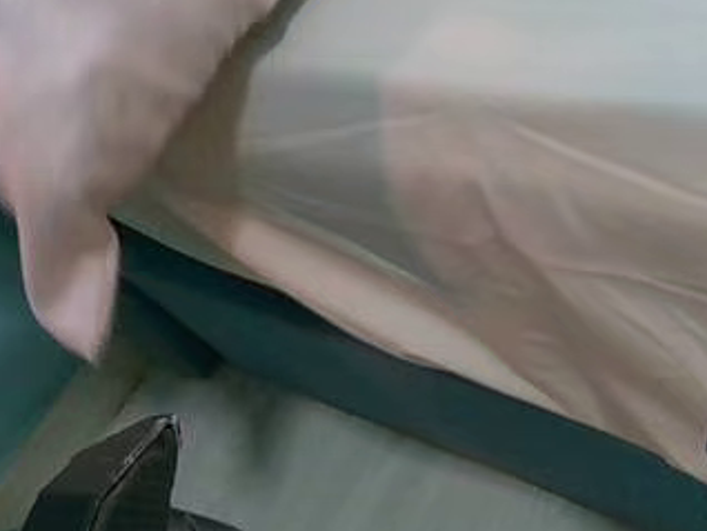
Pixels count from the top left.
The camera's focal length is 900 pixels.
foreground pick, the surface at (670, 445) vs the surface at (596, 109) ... the surface at (596, 109)
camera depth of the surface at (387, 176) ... 33.8 cm
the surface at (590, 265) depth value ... 29.9 cm
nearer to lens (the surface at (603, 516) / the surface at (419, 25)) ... the surface at (419, 25)
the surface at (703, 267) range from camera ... 26.8 cm
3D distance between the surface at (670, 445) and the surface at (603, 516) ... 29.9 cm
